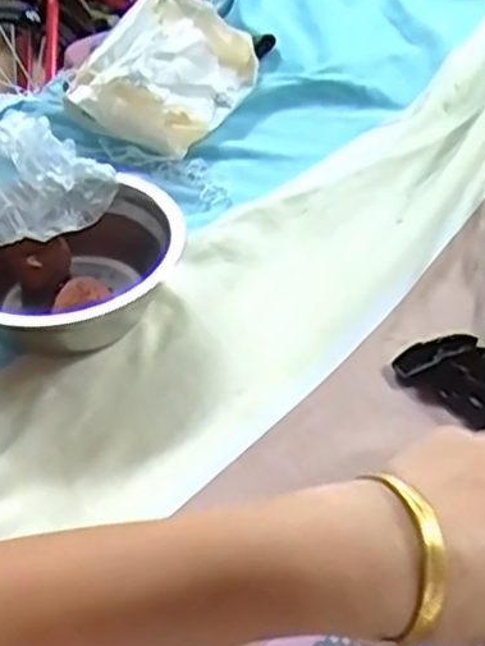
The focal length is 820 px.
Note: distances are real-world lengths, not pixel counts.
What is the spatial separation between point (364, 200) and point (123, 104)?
7.06 inches

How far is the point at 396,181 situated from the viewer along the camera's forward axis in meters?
0.573

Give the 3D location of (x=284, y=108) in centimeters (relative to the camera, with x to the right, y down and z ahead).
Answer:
(3.0, -16.0, 64.7)

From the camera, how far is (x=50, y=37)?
2148mm

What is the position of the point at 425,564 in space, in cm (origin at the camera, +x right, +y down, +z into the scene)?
(5.4, 7.2, 24.2)

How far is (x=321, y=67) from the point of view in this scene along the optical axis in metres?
0.683

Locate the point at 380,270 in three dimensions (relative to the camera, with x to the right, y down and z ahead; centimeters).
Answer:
(7.7, -2.8, 48.1)

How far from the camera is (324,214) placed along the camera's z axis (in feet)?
1.785

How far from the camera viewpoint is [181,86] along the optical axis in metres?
0.616

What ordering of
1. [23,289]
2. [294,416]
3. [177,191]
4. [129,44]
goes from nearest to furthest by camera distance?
[294,416]
[23,289]
[177,191]
[129,44]

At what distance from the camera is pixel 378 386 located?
425 millimetres

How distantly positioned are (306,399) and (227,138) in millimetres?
261

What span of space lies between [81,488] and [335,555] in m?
0.177

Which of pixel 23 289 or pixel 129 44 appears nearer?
pixel 23 289

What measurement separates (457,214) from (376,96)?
163 mm

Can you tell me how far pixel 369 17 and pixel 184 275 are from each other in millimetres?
391

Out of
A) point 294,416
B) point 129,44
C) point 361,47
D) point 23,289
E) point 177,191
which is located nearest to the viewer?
point 294,416

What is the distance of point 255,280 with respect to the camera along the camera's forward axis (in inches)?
19.61

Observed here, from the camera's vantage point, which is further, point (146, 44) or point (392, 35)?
point (392, 35)

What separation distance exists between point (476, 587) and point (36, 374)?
0.271 meters

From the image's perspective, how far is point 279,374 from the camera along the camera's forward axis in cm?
42.8

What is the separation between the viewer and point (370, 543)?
244mm

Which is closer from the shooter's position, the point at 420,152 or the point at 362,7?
the point at 420,152
